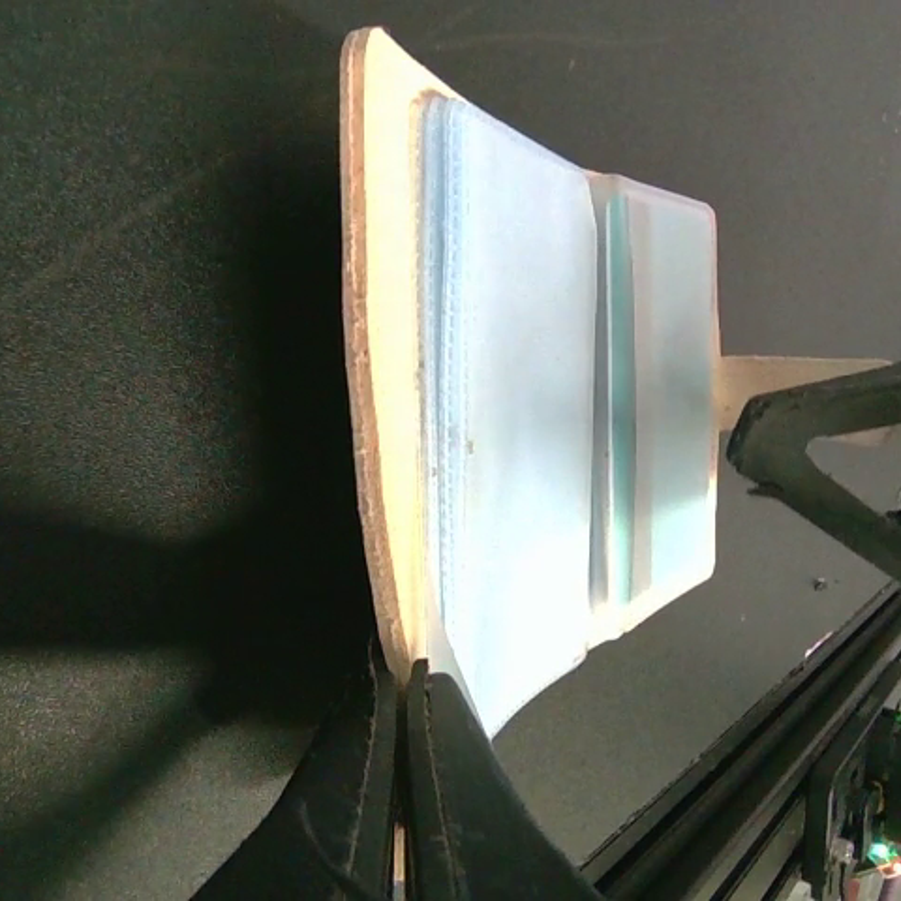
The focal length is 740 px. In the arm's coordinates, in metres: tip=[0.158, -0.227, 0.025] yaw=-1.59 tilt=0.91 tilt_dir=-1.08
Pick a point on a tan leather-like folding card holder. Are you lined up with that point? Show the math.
Tan leather-like folding card holder: pixel (391, 338)
Spot straight below the gripper: (298, 674)
Gap right in the picture ≈ -0.004 m
Gap up in the picture ≈ 0.047 m
Picture right, in the arm's axes = (cos(yaw), sin(yaw)) = (cos(-1.59), sin(-1.59)) = (-0.019, -1.000)
Picture up, in the arm's axes = (-sin(yaw), cos(yaw)) = (1.000, -0.019)
Move = gap right × picture right + gap up × picture up = -0.004 × (-0.019, -1.000) + 0.047 × (1.000, -0.019) = (0.047, 0.003) m
Target = tip + move = (0.158, -0.227) + (0.047, 0.003) = (0.205, -0.224) m
Length of the move = √(0.047² + 0.003²) = 0.047 m
Lined up (within 0.02 m)? 0.047 ≥ 0.02, so no
